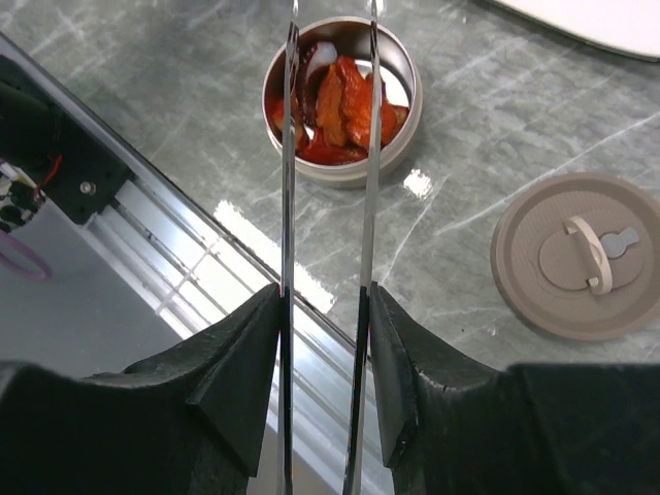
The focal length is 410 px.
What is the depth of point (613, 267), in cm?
26.9
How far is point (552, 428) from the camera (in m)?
0.030
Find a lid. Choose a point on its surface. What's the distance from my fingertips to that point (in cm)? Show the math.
Where the fingertips would meet: pixel (323, 295), depth: about 14.9 cm
Lid: pixel (575, 246), depth: about 27.5 cm
Forward = object depth - fingertip depth = 27.5 - 14.9 = 12.6 cm
Right of the fingertips: about 16.8 cm
Down from the fingertips: about -1.7 cm
Straight-line distance = sqrt(forward^2 + right^2 + down^2) = sqrt(12.6^2 + 16.8^2 + (-1.7)^2) = 21.1 cm
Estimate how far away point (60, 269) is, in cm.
37.3
